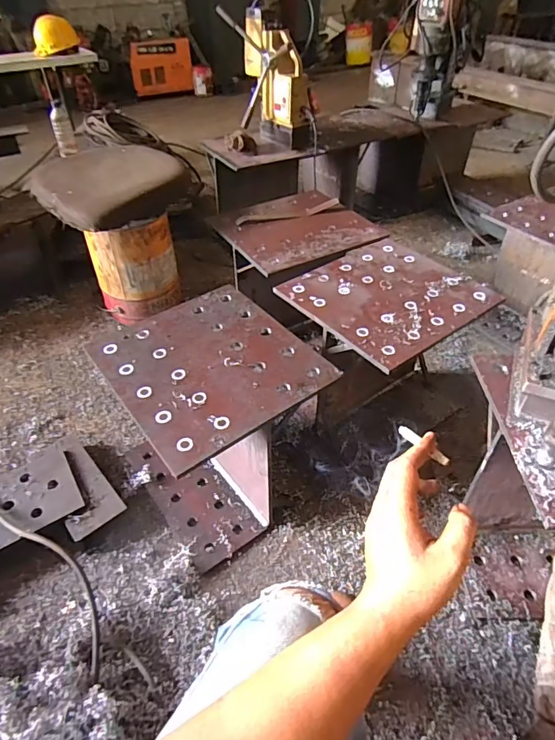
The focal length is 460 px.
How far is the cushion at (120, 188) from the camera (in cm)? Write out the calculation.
Endpoints: (40, 205), (182, 162)
Real size: about 45.2 cm
Size in the image = sqrt((182 - 40)^2 + (205 - 162)^2) = 148 px
Distance from the camera = focal length * real size / size in the image = 460 * 45.2 / 148 = 140.5 cm
